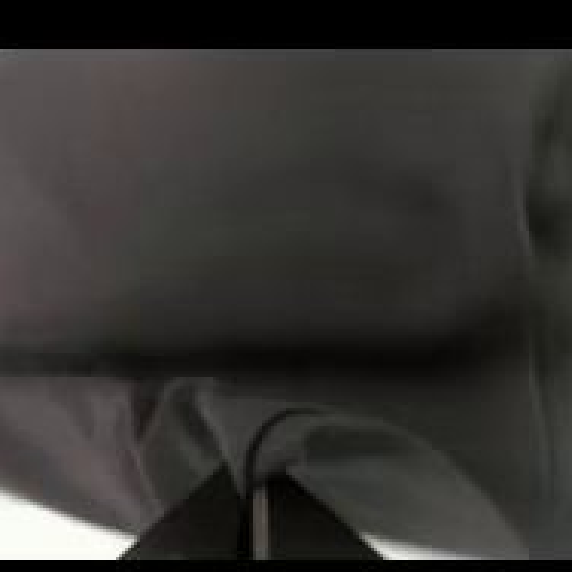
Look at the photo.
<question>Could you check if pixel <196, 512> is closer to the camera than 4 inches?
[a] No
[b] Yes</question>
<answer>a</answer>
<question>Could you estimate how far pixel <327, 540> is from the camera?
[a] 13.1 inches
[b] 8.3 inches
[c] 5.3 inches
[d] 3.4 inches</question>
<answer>c</answer>
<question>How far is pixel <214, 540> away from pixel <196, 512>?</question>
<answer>0.5 inches.</answer>
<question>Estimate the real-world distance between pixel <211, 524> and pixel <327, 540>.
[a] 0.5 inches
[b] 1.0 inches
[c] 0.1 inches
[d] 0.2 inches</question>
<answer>b</answer>
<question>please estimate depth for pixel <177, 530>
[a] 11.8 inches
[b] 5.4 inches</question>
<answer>b</answer>
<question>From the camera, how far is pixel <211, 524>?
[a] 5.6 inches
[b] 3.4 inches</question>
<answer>a</answer>
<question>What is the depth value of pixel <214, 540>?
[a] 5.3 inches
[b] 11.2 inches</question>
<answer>a</answer>
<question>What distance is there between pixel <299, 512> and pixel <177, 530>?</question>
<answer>1.1 inches.</answer>
